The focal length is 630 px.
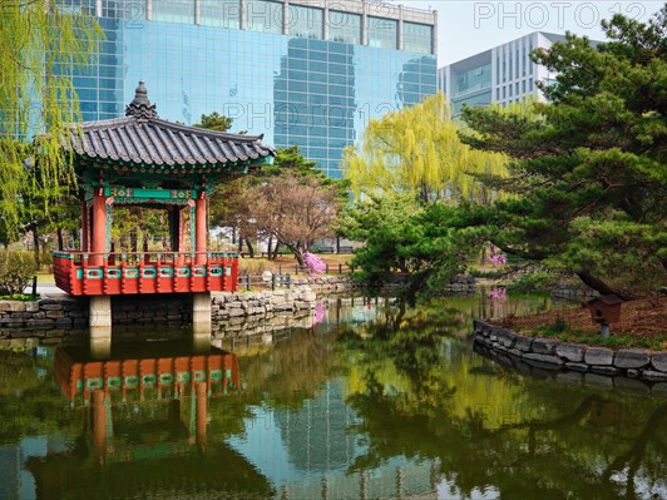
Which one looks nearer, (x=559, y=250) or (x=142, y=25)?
(x=559, y=250)

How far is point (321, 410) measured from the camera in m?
8.68

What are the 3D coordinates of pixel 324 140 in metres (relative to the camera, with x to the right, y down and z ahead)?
(-1.01, -11.83, 68.35)

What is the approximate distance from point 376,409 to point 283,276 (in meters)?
15.7

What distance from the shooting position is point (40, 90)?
713cm

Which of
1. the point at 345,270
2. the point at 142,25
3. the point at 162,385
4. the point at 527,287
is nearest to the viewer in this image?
the point at 162,385

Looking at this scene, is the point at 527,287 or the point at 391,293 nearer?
the point at 527,287

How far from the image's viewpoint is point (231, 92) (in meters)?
65.0

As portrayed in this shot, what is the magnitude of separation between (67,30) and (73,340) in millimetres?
8802

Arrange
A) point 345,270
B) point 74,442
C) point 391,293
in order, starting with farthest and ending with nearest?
point 345,270 > point 391,293 > point 74,442

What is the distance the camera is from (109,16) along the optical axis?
60.0 meters

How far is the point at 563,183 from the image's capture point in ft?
40.2

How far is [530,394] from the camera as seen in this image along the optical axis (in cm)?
941

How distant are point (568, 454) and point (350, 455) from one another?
237 centimetres

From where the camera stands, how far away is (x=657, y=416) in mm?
8151

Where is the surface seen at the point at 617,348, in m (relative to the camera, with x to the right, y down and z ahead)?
(4.97, 1.73, 10.92)

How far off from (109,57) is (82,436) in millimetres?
58727

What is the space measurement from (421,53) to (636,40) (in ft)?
211

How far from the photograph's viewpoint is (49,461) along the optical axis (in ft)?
21.4

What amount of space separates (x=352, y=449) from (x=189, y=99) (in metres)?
60.3

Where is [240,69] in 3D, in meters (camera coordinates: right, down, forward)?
(-9.61, -18.60, 65.08)

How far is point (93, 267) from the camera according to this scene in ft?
47.1

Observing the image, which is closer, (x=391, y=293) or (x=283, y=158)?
(x=391, y=293)
